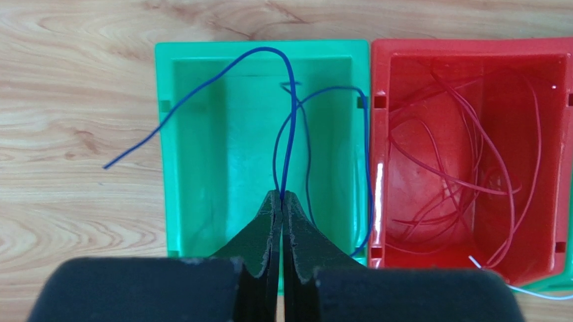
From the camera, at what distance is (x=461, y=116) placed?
25.8cm

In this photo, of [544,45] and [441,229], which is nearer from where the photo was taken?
[544,45]

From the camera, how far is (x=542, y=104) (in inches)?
7.71

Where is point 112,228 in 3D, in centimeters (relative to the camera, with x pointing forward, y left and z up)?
(27.1, 14.8, -5.7)

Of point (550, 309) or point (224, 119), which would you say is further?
point (550, 309)

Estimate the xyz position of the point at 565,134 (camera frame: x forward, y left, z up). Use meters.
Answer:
(0.186, -0.161, 0.015)

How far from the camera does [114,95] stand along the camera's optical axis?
0.844 feet

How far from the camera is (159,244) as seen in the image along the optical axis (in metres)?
0.27

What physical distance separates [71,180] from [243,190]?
0.14 meters

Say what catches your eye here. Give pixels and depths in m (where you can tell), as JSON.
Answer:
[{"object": "dark blue cable", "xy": [285, 172]}, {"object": "red bin", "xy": [476, 45], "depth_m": 0.179}, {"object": "table", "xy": [59, 89], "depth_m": 0.256}, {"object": "green bin", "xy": [186, 50], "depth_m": 0.176}]

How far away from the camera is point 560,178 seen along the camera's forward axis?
0.19 metres

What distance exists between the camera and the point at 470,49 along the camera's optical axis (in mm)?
178

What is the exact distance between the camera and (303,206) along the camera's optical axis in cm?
26.8

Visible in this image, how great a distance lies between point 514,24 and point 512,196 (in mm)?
140

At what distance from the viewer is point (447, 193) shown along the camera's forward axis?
0.877 ft

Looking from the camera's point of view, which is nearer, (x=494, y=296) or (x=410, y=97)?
(x=494, y=296)

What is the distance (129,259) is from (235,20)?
25.0cm

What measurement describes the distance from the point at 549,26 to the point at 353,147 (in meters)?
0.21
